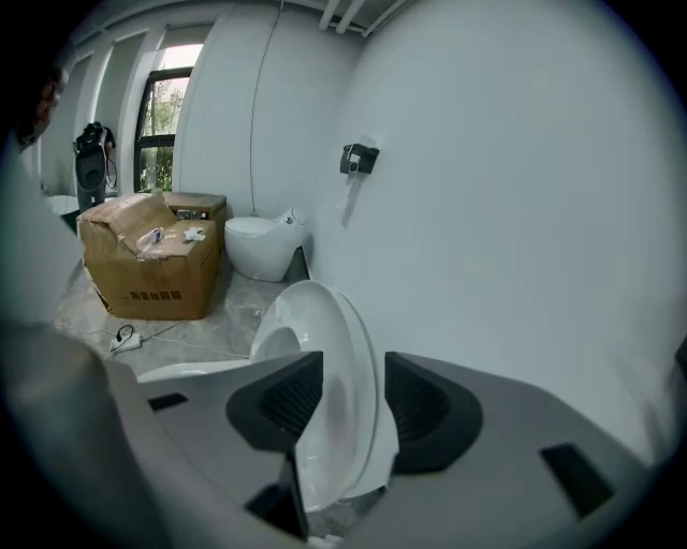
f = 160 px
| the spot at pixel (316, 247) camera distance | 1343 mm |
| sensor-to-spot at pixel (457, 230) distance | 308 mm |
| far object the spot at pixel (298, 223) vs the spot at pixel (459, 158) | the spot at pixel (298, 223) |
| depth to the spot at pixel (338, 125) | 1070 mm |
| viewer distance to the spot at pixel (353, 237) | 751 mm |
| distance from camera to the spot at pixel (317, 204) | 1397 mm |
